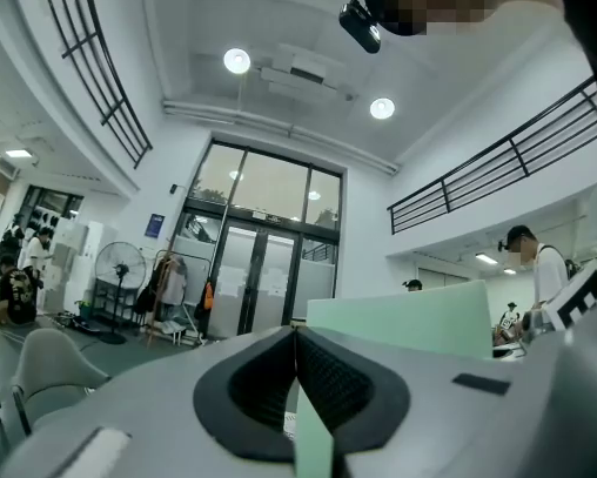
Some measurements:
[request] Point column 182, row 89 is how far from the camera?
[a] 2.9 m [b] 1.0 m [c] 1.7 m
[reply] a
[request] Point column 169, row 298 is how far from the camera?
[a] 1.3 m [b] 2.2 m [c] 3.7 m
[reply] b
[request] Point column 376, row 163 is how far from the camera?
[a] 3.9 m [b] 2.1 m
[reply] a
